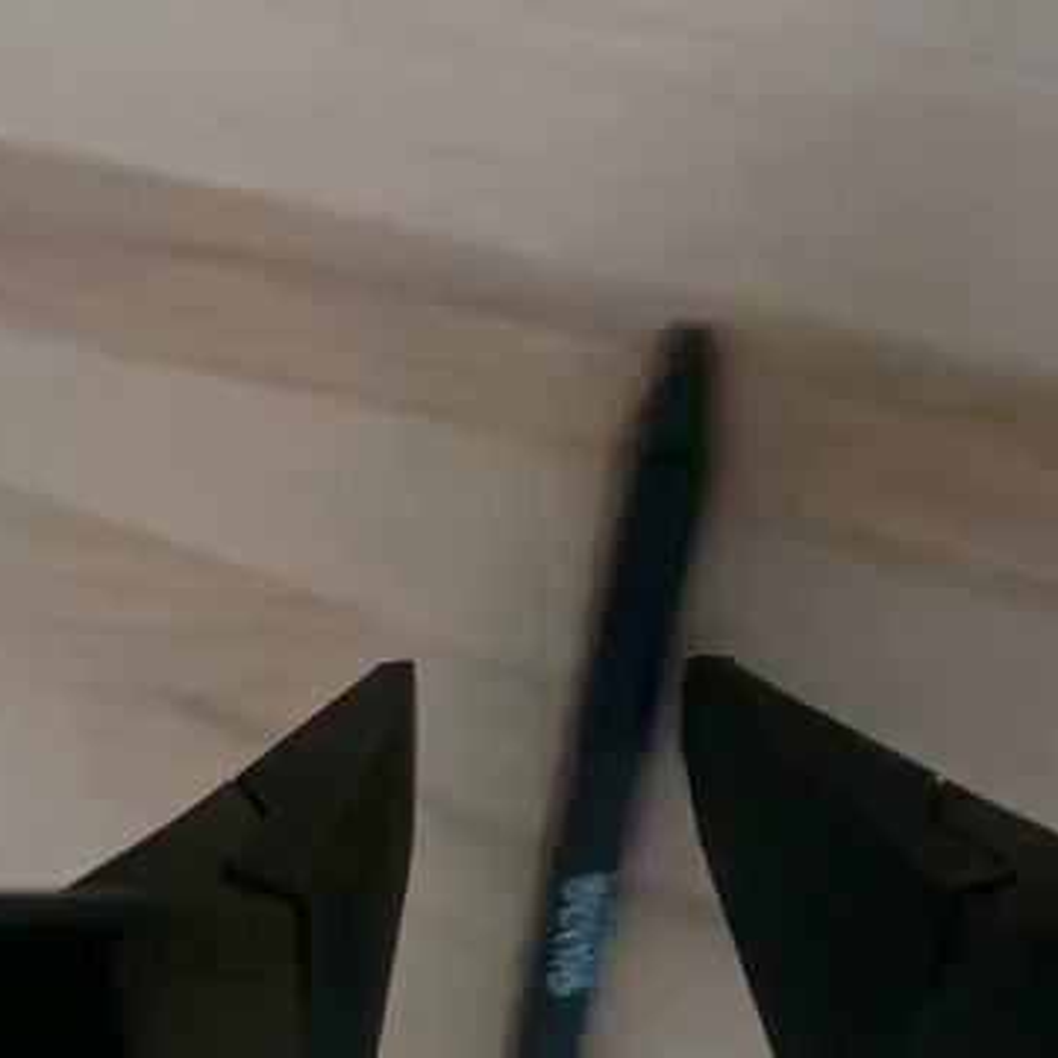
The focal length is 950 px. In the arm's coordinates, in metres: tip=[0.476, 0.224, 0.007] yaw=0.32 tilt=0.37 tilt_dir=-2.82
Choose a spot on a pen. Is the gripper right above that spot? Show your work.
Pen: at (615, 794)
Where the gripper would land: (571, 655)
Gap right in the image ≈ 0.007 m
Gap up in the image ≈ -0.017 m
Image right, in the arm's axes = (cos(yaw), sin(yaw)) = (cos(0.32), sin(0.32)) = (0.949, 0.315)
Image up, in the arm's axes = (-sin(yaw), cos(yaw)) = (-0.315, 0.949)
Move = gap right × image right + gap up × image up = 0.007 × (0.949, 0.315) + (-0.017) × (-0.315, 0.949) = (0.012, -0.014) m
Goal = tip + move = (0.476, 0.224) + (0.012, -0.014) = (0.488, 0.210) m
Distance to move = √(0.012² + (-0.014)²) = 0.018 m
Lined up (within 0.02 m)? 0.018 < 0.02, so yes
